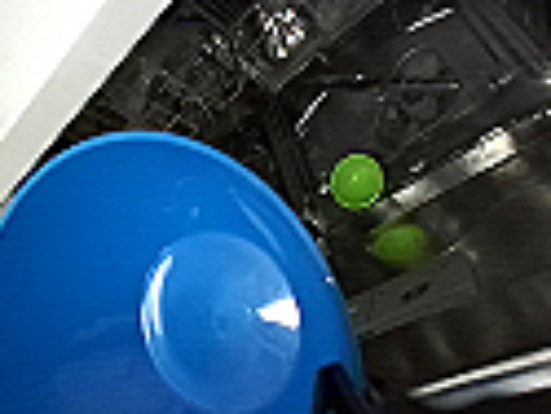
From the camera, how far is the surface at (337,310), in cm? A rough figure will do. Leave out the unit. 13
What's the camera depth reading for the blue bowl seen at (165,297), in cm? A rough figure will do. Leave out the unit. 22
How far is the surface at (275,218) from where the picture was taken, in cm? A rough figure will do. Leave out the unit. 15
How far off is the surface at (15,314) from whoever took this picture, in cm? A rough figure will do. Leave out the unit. 20
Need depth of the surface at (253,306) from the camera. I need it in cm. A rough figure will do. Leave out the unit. 20
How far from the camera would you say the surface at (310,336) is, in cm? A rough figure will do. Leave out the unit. 17
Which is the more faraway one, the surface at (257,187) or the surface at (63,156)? surface at (63,156)
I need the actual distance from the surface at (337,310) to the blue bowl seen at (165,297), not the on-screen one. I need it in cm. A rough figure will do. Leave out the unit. 12
